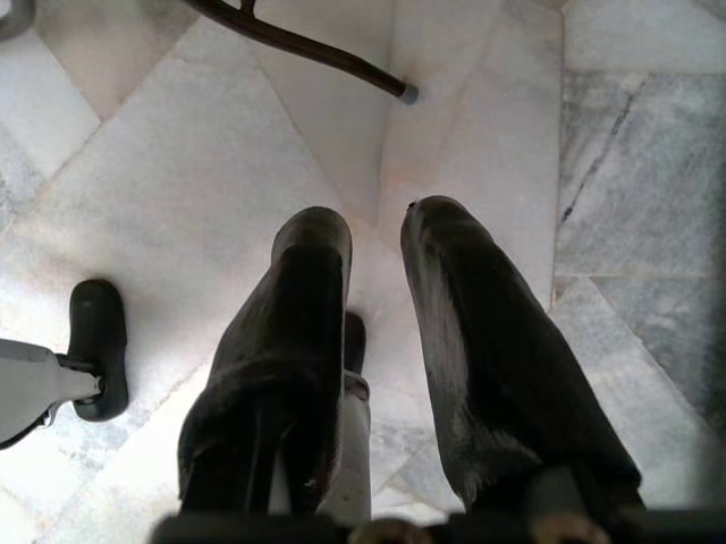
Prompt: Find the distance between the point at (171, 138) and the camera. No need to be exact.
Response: About 637 millimeters.

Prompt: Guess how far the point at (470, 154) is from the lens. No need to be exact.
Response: About 649 millimeters.

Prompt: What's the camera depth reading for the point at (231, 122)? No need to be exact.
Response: About 637 millimeters.

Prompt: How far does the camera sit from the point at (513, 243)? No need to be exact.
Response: About 654 millimeters.

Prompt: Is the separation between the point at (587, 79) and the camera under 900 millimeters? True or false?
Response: True.

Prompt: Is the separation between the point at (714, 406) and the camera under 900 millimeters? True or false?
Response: True.

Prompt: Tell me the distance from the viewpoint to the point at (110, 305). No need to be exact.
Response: About 614 millimeters.

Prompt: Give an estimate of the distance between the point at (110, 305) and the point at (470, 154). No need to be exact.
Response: About 544 millimeters.

